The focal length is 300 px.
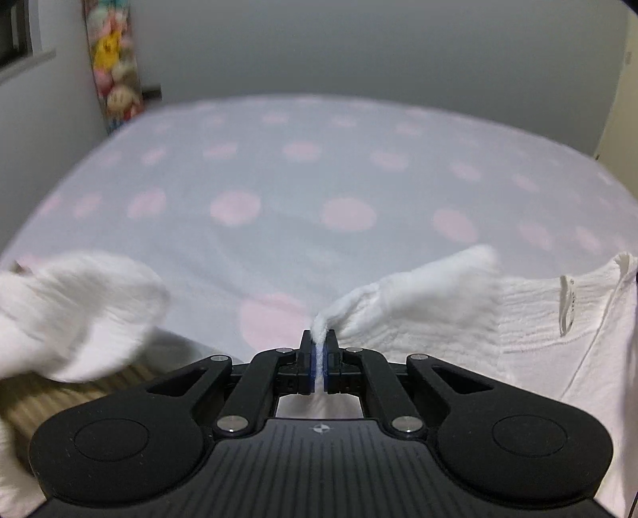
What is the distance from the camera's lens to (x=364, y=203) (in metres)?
0.38

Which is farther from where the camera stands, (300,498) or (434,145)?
(434,145)

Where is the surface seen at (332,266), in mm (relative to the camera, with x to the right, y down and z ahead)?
(13, 1, 301)

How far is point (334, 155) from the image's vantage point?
1.539 feet

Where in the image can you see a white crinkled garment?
(459, 307)

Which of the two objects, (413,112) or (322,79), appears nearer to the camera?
(413,112)

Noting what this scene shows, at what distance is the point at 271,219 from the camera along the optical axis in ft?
1.14

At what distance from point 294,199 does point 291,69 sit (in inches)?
51.04

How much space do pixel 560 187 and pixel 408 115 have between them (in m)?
0.42

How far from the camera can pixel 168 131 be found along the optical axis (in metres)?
0.57

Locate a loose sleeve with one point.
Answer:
(76,311)

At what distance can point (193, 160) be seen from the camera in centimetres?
45.7

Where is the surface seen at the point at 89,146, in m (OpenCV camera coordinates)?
(-1.318, -0.683, 1.199)

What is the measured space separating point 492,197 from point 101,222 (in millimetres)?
614

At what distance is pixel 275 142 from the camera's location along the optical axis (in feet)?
1.65

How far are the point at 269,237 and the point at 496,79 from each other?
1.62m

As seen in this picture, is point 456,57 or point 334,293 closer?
point 334,293

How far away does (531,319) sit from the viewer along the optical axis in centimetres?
21.6

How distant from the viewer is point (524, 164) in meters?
0.54
